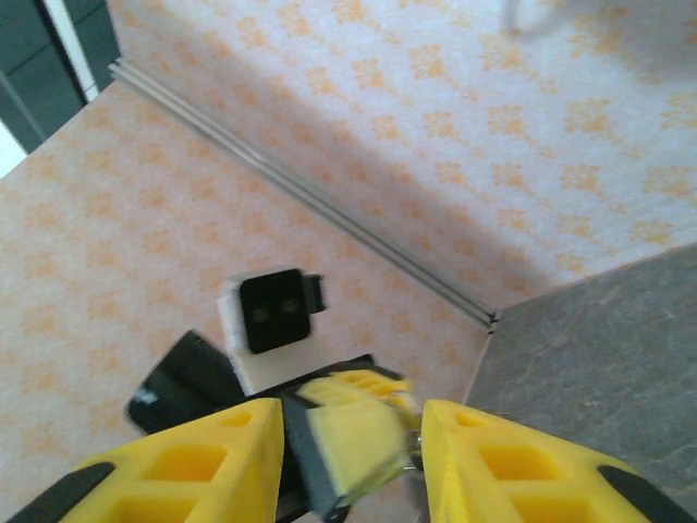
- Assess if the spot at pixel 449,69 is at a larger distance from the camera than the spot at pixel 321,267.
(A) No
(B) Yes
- (A) No
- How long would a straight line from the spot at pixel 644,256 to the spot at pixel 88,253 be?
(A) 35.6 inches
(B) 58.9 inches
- (A) 35.6 inches
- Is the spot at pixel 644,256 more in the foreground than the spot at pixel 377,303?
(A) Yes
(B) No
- (A) Yes
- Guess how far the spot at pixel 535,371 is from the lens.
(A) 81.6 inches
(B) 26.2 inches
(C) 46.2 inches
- (B) 26.2 inches
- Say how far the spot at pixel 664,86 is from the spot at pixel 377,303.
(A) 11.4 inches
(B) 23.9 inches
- (B) 23.9 inches
